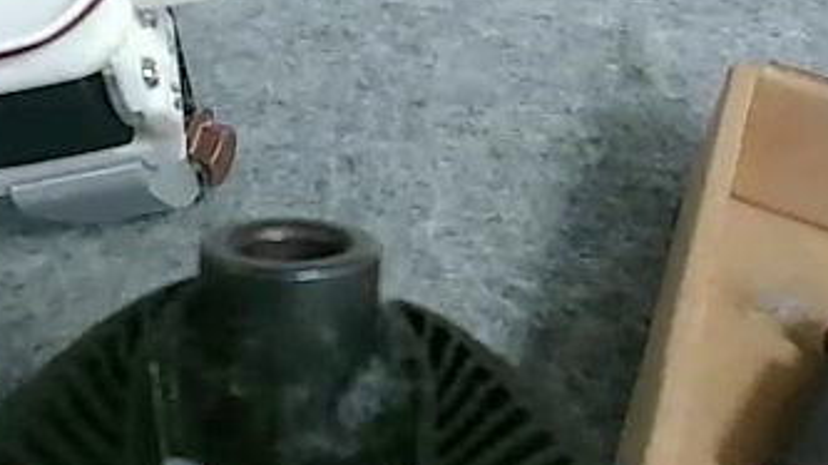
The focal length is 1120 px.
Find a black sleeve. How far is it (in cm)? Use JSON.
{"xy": [287, 428], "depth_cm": 10.7}
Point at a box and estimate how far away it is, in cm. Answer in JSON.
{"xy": [769, 140], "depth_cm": 27.0}
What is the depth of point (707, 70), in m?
0.329
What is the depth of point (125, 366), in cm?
11.1
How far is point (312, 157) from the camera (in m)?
0.276
